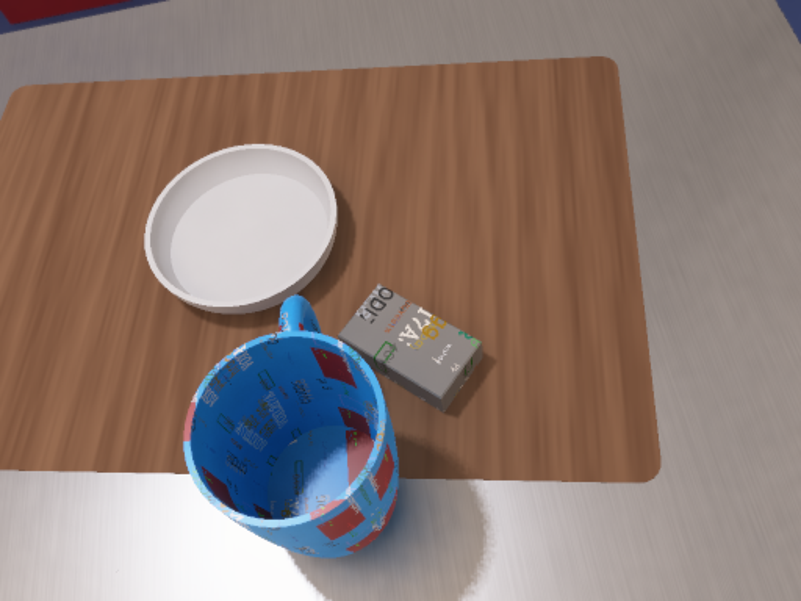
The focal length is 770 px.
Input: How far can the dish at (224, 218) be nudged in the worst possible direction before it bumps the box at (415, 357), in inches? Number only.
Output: 1.3
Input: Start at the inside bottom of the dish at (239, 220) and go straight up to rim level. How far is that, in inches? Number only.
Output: 0.7
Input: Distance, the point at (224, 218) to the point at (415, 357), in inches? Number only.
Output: 5.8
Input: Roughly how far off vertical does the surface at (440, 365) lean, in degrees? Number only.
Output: 90
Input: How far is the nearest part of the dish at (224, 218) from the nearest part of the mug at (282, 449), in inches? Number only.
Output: 1.4
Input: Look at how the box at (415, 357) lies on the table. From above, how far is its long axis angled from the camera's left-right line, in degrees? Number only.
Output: 35
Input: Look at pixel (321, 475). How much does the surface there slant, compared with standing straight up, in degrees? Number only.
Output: 90
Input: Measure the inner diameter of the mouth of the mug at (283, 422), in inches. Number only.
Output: 2.7
